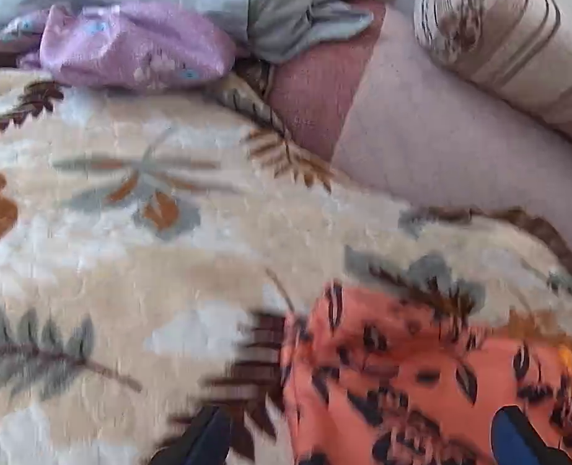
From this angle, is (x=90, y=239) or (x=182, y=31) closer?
(x=90, y=239)

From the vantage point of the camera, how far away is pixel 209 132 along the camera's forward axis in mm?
388

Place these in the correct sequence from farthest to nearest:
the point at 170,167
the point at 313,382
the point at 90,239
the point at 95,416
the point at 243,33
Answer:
1. the point at 243,33
2. the point at 170,167
3. the point at 90,239
4. the point at 313,382
5. the point at 95,416

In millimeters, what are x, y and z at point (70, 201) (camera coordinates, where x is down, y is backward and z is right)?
(-32, -273, -174)

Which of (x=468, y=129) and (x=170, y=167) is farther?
(x=468, y=129)

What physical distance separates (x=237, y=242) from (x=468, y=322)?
0.693ft

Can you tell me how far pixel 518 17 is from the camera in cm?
28.8

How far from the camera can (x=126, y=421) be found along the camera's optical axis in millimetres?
168

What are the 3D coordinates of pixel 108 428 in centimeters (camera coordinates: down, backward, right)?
(9.3, -16.2, -9.7)

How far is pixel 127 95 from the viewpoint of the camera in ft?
1.238

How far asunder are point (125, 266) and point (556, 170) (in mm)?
520

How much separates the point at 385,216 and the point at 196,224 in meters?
0.202

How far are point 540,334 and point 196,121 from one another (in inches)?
16.86

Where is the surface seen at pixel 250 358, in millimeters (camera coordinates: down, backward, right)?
(74, -218, -23)

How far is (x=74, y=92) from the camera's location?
0.365m

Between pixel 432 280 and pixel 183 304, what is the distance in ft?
0.746

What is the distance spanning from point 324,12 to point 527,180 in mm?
339

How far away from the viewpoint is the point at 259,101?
44.1 centimetres

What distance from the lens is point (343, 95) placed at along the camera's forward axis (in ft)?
1.409

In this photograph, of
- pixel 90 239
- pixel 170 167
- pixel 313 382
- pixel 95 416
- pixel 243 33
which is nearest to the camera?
pixel 95 416

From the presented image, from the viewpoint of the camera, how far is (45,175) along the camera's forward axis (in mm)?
286

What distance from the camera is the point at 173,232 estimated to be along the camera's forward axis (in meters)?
0.279

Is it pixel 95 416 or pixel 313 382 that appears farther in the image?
pixel 313 382
